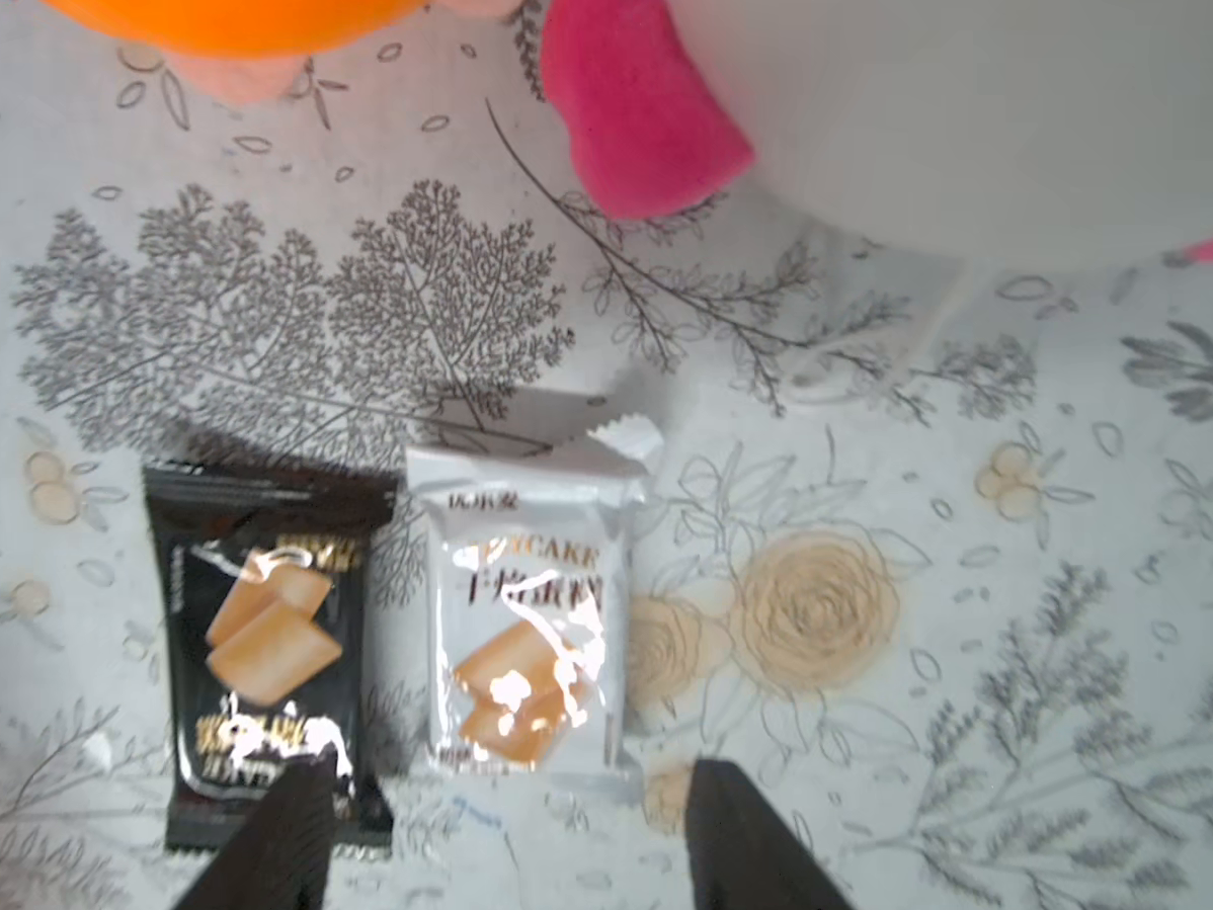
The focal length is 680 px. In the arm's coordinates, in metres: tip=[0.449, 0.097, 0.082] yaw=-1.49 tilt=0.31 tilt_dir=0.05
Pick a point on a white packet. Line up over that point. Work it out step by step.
White packet: at (522, 518)
Where the gripper would land: (512, 626)
Gap right in the image ~ 0.002 m
Gap up in the image ~ 0.022 m
Image right, in the arm's axes = (cos(yaw), sin(yaw)) = (cos(-1.49), sin(-1.49)) = (0.081, -0.997)
Image up, in the arm's axes = (-sin(yaw), cos(yaw)) = (0.997, 0.081)
Move = gap right * image right + gap up * image up = 0.002 * (0.081, -0.997) + 0.022 * (0.997, 0.081) = (0.022, 0.000) m
New position = tip + move = (0.449, 0.097) + (0.022, 0.000) = (0.471, 0.097) m
Distance to move = sqrt(0.022**2 + 0.000**2) = 0.022 m
Lined up before the move (within 0.02 m)? 0.022 >= 0.02, so no
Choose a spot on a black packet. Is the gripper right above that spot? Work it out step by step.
Black packet: at (239, 522)
Where the gripper would land: (512, 626)
Gap right in the image ~ -0.059 m
Gap up in the image ~ 0.020 m
Image right, in the arm's axes = (cos(yaw), sin(yaw)) = (cos(-1.49), sin(-1.49)) = (0.081, -0.997)
Image up, in the arm's axes = (-sin(yaw), cos(yaw)) = (0.997, 0.081)
Move = gap right * image right + gap up * image up = -0.059 * (0.081, -0.997) + 0.020 * (0.997, 0.081) = (0.015, 0.060) m
New position = tip + move = (0.449, 0.097) + (0.015, 0.060) = (0.464, 0.157) m
Distance to move = sqrt(0.015**2 + 0.060**2) = 0.062 m
Lined up (within 0.02 m)? 0.062 >= 0.02, so no
